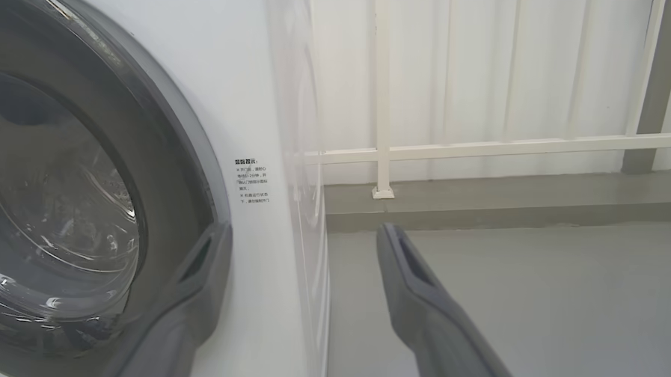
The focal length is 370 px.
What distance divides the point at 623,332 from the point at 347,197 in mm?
725

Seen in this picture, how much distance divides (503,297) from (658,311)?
29.1 centimetres

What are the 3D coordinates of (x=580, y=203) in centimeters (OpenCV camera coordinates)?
(69.8, 4.2, 113.3)

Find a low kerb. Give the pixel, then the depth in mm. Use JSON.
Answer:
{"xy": [526, 200], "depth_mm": 1172}

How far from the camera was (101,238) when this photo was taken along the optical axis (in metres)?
0.423

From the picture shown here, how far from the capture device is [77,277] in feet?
1.458

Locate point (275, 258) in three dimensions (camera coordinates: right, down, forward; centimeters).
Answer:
(-6.1, 7.2, 37.3)

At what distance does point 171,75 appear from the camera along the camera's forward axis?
0.303 metres

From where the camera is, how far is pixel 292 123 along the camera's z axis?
14.14 inches

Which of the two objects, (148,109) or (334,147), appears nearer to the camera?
(148,109)

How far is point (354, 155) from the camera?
113.8 cm

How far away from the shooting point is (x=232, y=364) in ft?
1.423

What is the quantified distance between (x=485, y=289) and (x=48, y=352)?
2.816 feet

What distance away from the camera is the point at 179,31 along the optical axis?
28.8cm

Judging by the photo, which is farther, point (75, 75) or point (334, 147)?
point (334, 147)

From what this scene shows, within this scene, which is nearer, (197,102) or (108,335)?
(197,102)

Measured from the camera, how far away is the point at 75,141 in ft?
1.205

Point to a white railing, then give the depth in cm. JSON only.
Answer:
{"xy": [381, 55], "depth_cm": 103.8}

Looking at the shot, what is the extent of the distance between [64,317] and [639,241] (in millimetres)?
1291
